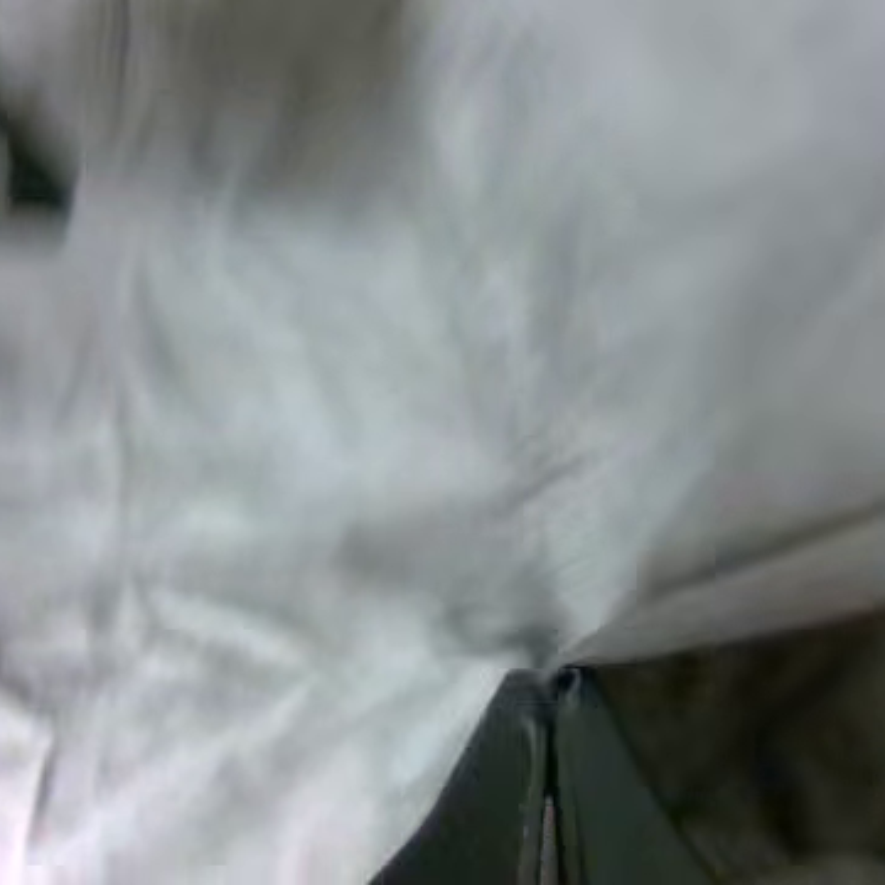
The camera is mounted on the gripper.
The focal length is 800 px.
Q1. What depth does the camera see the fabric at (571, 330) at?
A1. 22.8 centimeters

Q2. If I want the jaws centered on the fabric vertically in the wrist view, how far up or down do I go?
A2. Up by 0.5 centimeters

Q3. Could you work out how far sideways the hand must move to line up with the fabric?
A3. Right by 0.5 centimeters

